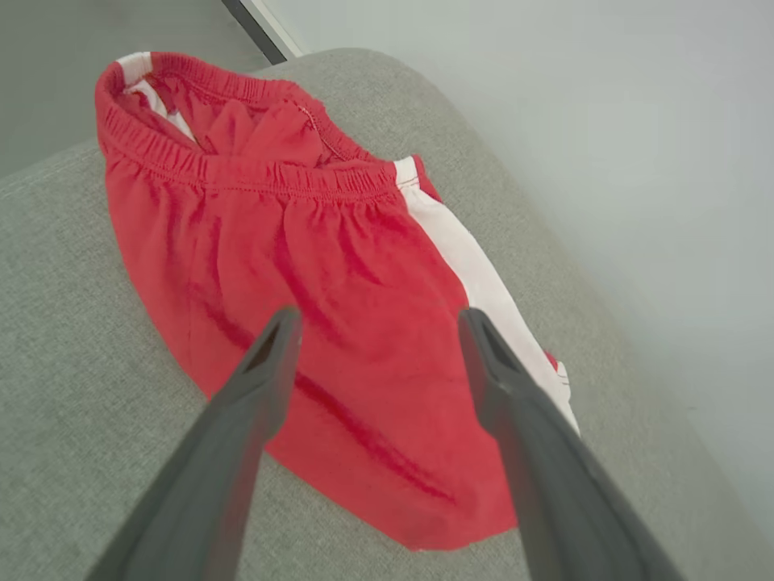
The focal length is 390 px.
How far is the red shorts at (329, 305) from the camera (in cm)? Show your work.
True size ≈ 28.4 cm
Edges: (155, 52), (489, 536)
Size in the image = √((489 − 155)² + (536 − 52)²) = 588 px
Distance from the camera = focal length × true size ÷ size in the image = 390 × 28.4 ÷ 588 = 18.8 cm
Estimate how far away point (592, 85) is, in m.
0.35
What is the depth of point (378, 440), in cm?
16.4
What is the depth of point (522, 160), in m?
0.43
